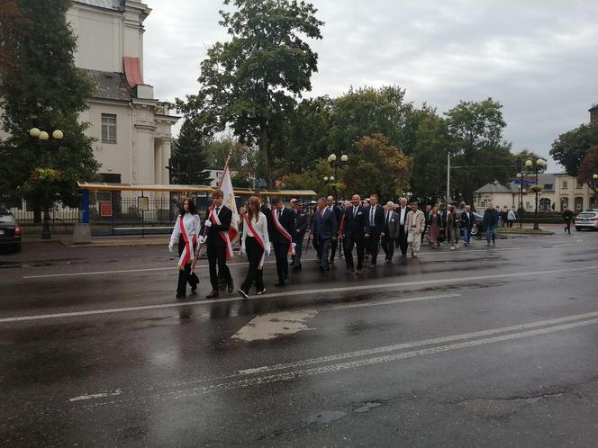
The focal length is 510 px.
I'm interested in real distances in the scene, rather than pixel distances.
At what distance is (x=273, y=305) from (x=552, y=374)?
14.4 feet

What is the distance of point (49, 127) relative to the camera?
24609mm

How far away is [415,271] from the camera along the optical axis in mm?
12758

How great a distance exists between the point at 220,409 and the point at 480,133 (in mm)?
71062

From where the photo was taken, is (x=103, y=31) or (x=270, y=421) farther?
(x=103, y=31)

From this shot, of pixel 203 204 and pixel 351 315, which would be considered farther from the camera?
pixel 203 204

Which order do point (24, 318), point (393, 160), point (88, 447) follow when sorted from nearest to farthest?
point (88, 447) → point (24, 318) → point (393, 160)

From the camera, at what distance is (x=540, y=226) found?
48750 mm

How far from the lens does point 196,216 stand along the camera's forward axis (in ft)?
30.7

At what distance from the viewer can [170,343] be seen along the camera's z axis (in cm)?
598

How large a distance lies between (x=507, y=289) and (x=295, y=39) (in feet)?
98.0

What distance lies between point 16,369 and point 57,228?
23.9m

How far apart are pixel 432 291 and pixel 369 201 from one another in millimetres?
4785

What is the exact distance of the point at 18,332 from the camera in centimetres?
647

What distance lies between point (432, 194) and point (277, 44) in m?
44.9

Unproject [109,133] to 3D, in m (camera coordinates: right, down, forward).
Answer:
(-14.75, -7.04, 39.94)

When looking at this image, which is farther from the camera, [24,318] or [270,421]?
[24,318]

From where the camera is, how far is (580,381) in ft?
15.5

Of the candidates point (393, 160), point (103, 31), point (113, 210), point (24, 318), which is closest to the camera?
point (24, 318)

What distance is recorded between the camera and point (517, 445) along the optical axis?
3.48 m

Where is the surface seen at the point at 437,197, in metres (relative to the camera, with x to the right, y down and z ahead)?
(20.15, -3.87, 74.81)

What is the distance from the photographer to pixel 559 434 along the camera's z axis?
11.9ft

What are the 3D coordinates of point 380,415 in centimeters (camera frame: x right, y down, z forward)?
(63, 147, 395)
